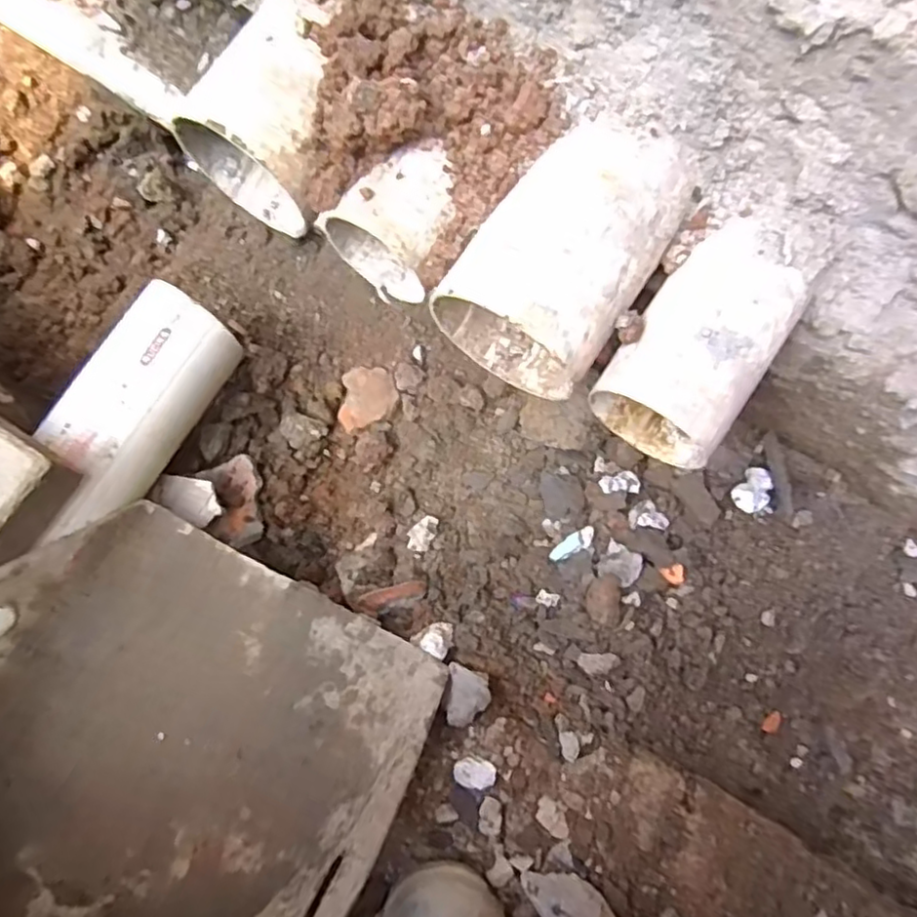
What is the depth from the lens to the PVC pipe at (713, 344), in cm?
45.1
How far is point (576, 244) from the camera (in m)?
0.401
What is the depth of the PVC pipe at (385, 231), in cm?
47.8
